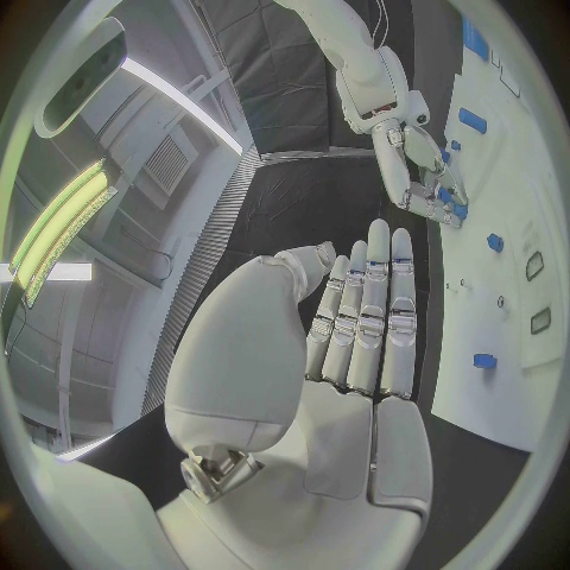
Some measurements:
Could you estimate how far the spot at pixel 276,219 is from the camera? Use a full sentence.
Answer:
Measured from the camera, the spot at pixel 276,219 is 1091 millimetres away.
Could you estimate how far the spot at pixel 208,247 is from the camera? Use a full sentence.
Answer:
Measured from the camera, the spot at pixel 208,247 is 1293 millimetres away.
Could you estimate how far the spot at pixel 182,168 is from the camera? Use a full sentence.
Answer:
Measured from the camera, the spot at pixel 182,168 is 1478 millimetres away.
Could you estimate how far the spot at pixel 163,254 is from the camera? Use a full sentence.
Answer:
Measured from the camera, the spot at pixel 163,254 is 1449 millimetres away.
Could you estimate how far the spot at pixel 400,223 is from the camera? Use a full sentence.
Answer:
Measured from the camera, the spot at pixel 400,223 is 740 millimetres away.
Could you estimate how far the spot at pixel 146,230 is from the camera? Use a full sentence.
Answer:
Measured from the camera, the spot at pixel 146,230 is 1346 millimetres away.
